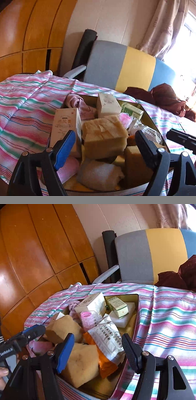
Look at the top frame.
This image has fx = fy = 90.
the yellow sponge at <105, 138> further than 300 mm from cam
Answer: No
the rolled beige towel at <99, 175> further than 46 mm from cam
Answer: Yes
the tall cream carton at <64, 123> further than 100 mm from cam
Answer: Yes
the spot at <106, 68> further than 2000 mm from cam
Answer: No
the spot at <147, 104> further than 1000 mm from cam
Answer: No
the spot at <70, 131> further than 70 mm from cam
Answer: Yes
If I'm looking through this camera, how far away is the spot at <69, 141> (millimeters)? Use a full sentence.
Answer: The estimated depth of the spot at <69, 141> from the camera is 94 mm.
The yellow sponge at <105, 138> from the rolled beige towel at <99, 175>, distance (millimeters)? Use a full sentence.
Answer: The yellow sponge at <105, 138> and the rolled beige towel at <99, 175> sit about 66 mm from each other.
